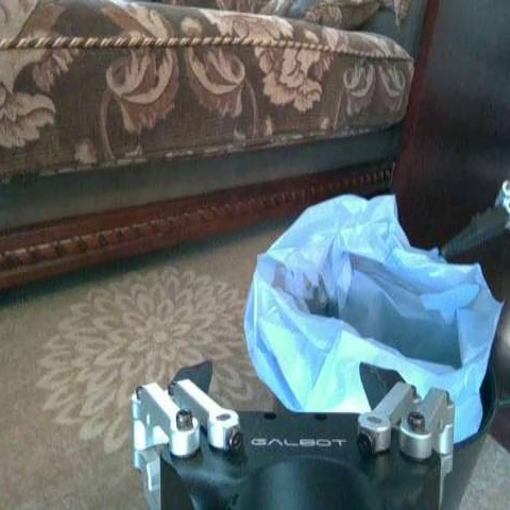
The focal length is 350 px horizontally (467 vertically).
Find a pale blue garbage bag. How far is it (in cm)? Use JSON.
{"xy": [344, 294], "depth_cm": 45.3}
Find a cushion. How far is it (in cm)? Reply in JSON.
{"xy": [43, 87], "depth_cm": 55.6}
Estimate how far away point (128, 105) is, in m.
0.637
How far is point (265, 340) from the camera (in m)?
0.334
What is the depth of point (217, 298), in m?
0.851
